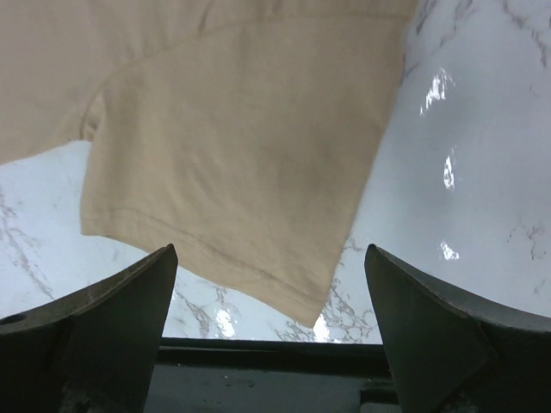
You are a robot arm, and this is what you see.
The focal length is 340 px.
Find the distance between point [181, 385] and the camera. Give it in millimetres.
~295 mm

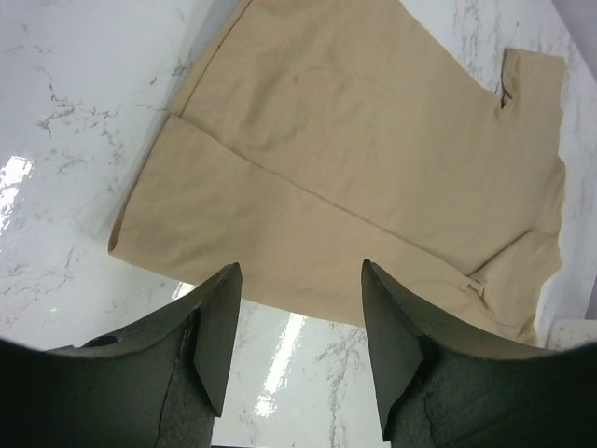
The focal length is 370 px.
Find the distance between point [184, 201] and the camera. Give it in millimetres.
~285 mm

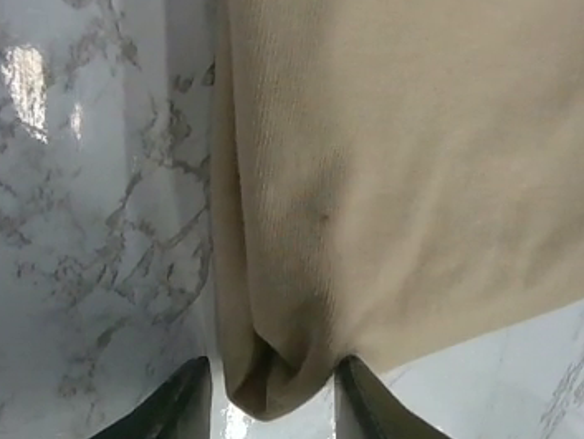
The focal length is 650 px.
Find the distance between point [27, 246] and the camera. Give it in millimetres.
~114 mm

